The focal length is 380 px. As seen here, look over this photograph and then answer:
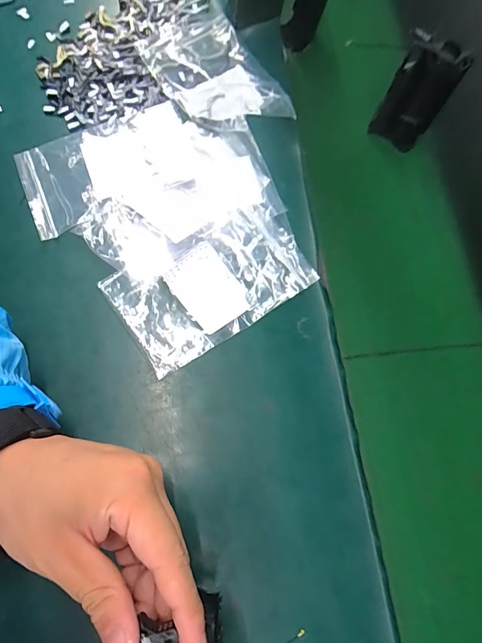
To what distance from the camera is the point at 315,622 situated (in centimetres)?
23.6

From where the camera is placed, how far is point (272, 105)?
1.334 ft

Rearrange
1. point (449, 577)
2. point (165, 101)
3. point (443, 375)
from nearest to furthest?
1. point (449, 577)
2. point (443, 375)
3. point (165, 101)

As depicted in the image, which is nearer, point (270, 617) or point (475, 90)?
point (270, 617)

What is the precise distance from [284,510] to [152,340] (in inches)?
6.52

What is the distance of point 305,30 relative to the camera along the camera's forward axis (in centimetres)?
47.1

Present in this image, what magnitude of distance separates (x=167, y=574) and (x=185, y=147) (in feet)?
1.122

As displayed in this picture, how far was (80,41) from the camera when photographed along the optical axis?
0.421 meters

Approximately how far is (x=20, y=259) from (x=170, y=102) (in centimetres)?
19.9

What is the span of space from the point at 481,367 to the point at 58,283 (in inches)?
14.14

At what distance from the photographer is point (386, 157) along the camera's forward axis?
436 millimetres

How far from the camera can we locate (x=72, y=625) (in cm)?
21.6

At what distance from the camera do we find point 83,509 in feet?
0.494

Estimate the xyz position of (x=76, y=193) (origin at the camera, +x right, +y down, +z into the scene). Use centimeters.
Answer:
(-14.7, -10.3, 34.6)

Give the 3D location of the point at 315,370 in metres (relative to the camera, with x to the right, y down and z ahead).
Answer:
(0.055, 0.045, 0.315)

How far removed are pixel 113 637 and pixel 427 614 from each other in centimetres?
23.6

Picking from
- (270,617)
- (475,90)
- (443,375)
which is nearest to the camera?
(270,617)

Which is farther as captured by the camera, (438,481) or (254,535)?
(438,481)

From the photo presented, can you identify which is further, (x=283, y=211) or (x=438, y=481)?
(x=283, y=211)

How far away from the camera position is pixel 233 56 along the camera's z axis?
43.4 centimetres

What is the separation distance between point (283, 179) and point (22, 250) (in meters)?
0.242

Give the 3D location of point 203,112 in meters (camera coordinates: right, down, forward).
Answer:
(-0.041, -0.176, 0.393)

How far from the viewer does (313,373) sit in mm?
314
